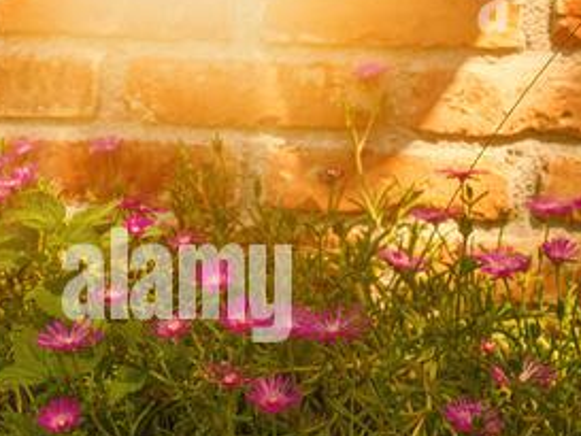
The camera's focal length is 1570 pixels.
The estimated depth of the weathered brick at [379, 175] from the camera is 1.20 metres.
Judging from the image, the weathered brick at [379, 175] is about 0.19 metres long.
